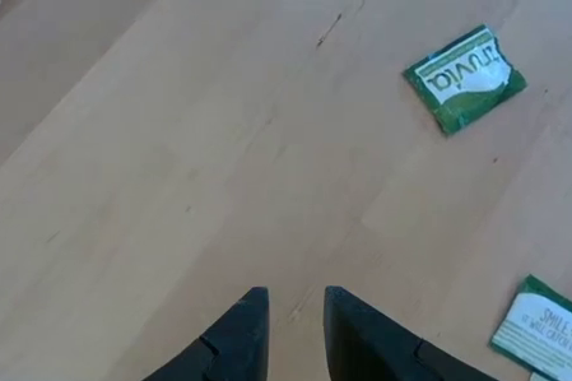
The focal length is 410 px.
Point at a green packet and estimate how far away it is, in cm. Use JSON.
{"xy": [464, 80], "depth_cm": 20.1}
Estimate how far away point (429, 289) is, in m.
0.188
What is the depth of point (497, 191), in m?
0.197
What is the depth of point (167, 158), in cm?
18.6
